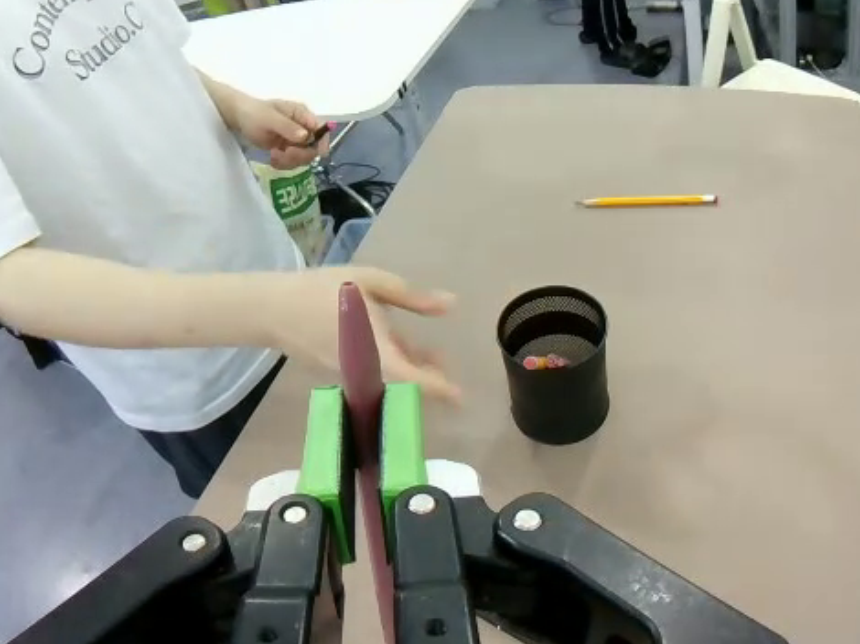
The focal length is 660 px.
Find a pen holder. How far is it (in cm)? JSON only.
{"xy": [551, 328], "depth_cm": 52.0}
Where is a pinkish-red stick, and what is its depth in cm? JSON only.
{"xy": [355, 339], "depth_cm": 14.2}
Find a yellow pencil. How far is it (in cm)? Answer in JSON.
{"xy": [637, 200], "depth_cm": 68.8}
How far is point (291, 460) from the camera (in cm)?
57.2
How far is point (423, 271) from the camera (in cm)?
71.1
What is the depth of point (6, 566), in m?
1.67
